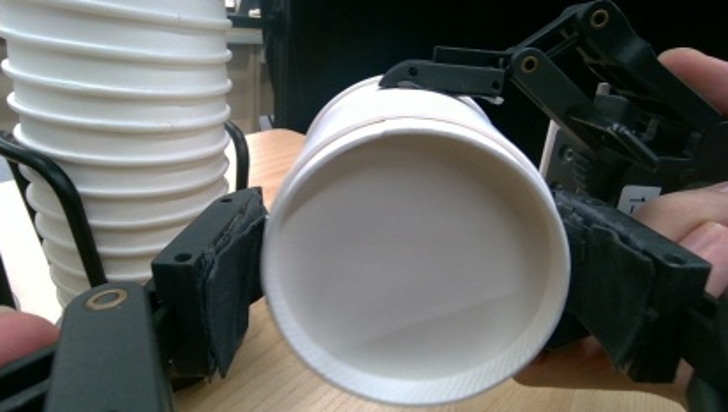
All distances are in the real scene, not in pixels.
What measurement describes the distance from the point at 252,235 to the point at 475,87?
8.3 centimetres

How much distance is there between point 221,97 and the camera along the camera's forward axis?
0.176 metres

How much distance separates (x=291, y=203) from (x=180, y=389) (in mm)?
183

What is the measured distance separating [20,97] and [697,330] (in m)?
0.213

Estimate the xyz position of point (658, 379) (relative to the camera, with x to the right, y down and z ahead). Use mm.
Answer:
(55, 32, 71)

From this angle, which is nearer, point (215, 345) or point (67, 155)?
point (215, 345)

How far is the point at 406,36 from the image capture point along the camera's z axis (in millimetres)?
1125

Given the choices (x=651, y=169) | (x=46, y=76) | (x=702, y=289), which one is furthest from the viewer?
(x=46, y=76)

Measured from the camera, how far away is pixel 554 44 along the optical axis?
11.7 cm

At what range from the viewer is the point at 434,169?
0.074 m

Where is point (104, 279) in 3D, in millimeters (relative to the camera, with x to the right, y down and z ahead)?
(-114, 32, 168)

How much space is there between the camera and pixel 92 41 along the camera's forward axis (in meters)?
0.132

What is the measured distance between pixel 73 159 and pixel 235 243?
109mm

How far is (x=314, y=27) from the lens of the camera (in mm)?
1397

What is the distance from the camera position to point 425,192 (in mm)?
75

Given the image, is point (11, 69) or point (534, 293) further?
point (11, 69)

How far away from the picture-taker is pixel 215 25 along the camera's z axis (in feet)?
0.522

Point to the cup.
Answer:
[413, 259]
